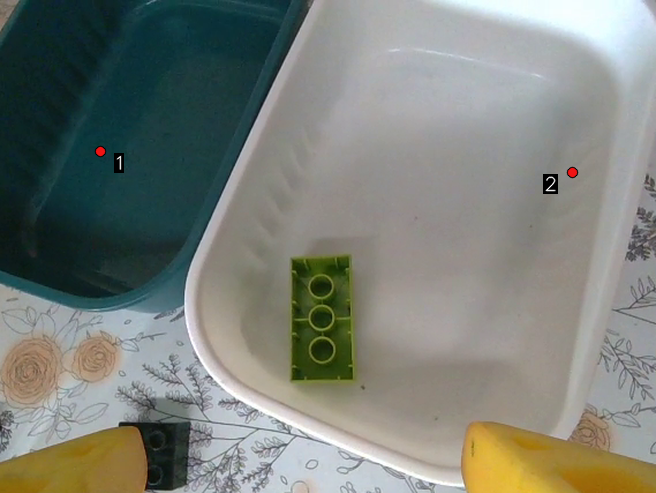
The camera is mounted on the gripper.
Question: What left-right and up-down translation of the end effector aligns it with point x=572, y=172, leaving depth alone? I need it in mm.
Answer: Move the gripper 148 mm right and 21 mm up.

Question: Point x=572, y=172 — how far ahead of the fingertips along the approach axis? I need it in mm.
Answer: 172 mm in the pointing direction.

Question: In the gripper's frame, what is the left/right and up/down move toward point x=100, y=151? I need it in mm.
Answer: 131 mm left and 21 mm up should do it.

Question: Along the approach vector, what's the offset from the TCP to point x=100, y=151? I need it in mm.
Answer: Looks like 236 mm.

